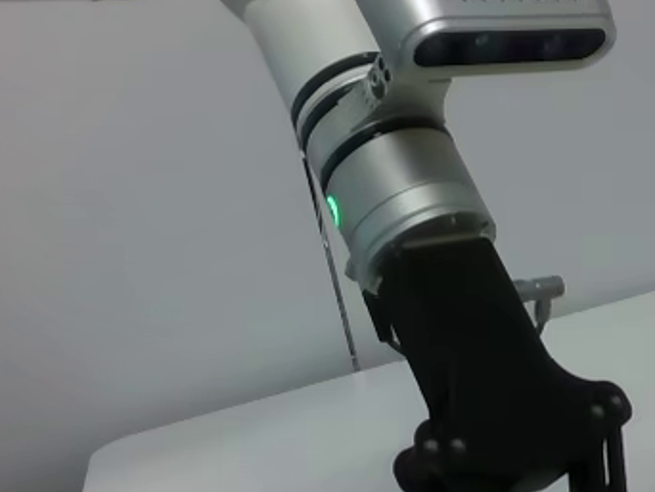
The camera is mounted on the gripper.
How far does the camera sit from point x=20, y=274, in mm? 836mm
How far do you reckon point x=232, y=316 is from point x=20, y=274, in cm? 14.9cm
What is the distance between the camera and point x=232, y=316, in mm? 862mm
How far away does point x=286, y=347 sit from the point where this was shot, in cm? 87.1cm
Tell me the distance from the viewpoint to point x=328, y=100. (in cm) 48.0cm
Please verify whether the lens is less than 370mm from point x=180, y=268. No
